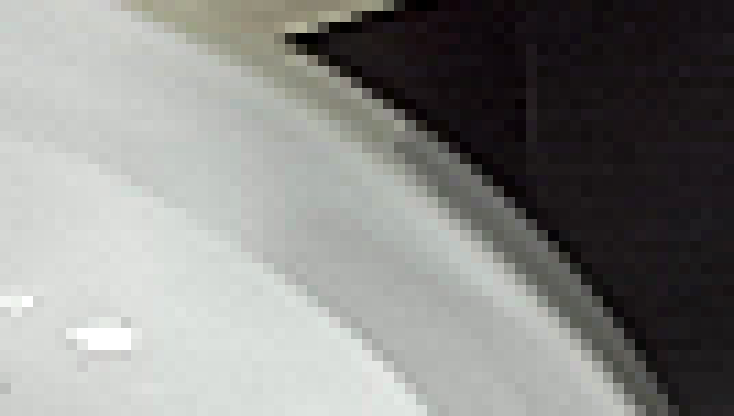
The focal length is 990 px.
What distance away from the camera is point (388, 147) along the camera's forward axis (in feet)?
0.392

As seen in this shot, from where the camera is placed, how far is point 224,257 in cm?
15.7

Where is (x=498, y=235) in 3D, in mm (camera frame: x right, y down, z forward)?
(16, 3, 122)

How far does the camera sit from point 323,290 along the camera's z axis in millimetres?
138

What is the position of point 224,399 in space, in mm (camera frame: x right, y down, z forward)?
(-23, 31, 163)

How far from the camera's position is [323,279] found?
0.136m

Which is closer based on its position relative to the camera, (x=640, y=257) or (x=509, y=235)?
(x=509, y=235)

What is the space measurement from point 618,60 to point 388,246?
34.5 cm

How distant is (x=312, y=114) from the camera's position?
0.118m

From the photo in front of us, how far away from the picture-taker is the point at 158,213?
0.156m

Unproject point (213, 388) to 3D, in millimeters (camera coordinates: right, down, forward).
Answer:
(-25, 29, 163)

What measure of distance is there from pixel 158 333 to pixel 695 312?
0.293m

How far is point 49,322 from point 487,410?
0.075 metres

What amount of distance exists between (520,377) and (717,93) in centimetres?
32.9

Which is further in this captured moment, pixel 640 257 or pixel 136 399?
pixel 640 257

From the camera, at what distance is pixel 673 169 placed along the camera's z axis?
41.8 centimetres

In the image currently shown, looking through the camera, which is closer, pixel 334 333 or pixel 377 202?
pixel 377 202

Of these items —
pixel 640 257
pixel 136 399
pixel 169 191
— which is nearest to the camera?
pixel 169 191

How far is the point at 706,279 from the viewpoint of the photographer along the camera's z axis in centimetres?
40.2

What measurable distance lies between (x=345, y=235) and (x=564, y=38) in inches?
14.02

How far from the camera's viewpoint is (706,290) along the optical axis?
0.401 metres

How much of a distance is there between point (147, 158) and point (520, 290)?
0.174 ft

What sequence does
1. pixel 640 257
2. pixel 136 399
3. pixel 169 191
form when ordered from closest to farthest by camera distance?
pixel 169 191 < pixel 136 399 < pixel 640 257
